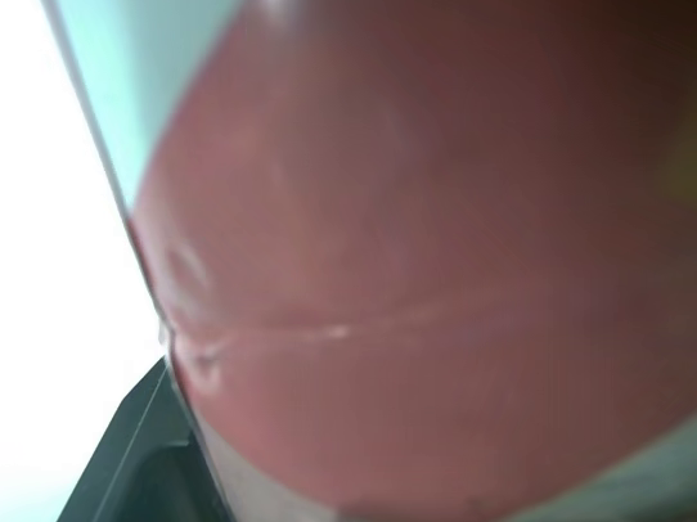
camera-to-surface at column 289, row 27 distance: 8.9 centimeters.
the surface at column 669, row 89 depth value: 8.3 centimeters.
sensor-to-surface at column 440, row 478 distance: 6.3 centimeters.
